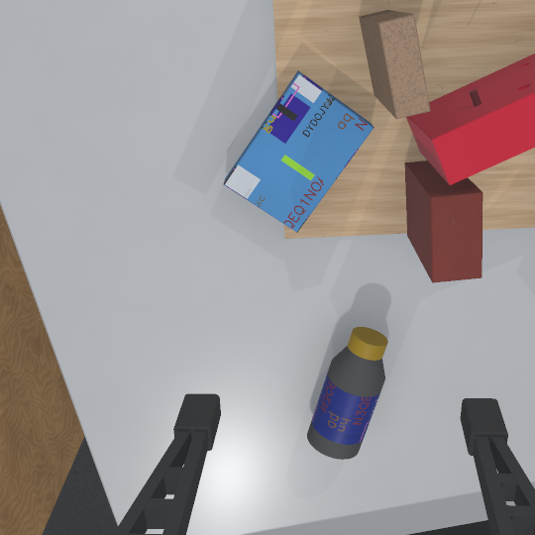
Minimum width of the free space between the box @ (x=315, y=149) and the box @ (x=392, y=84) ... 1.7 cm
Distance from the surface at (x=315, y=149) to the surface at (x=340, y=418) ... 21.3 cm
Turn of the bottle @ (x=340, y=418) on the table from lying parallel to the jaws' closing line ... 74°
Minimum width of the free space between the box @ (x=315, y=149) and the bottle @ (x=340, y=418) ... 9.3 cm
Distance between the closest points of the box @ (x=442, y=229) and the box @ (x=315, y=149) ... 3.8 cm
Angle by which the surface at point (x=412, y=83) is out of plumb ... 90°
